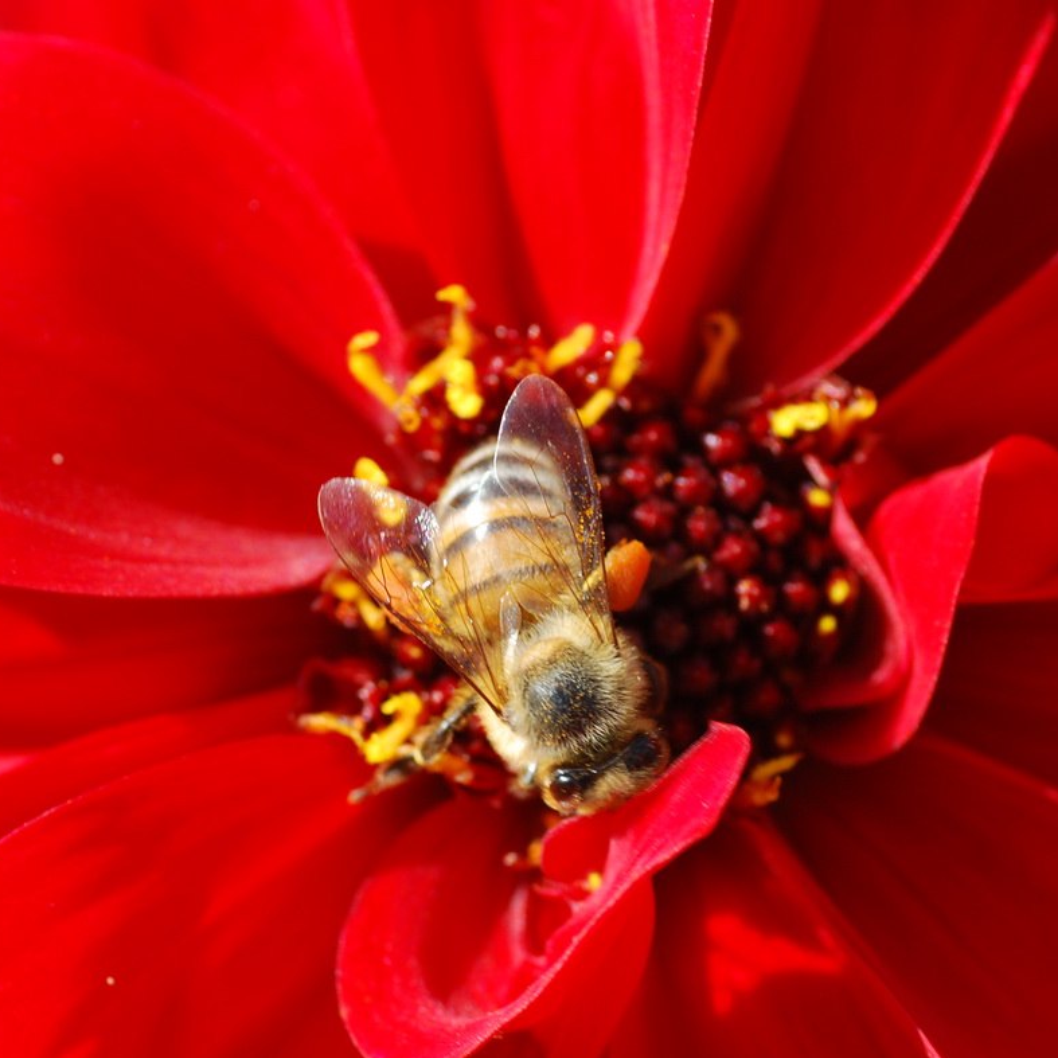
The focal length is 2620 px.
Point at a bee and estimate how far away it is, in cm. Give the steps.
Position in the image: (515, 608)
Edge pixels: (456, 465), (596, 811)
Size in the image = √((596 − 456)² + (811 − 465)²) = 373 px
True size ≈ 1.2 cm
Distance = focal length × true size / size in the image = 2620 × 1.2 / 373 = 8.4 cm
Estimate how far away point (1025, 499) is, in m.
0.078
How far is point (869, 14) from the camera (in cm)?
8.3
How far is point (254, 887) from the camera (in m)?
0.085
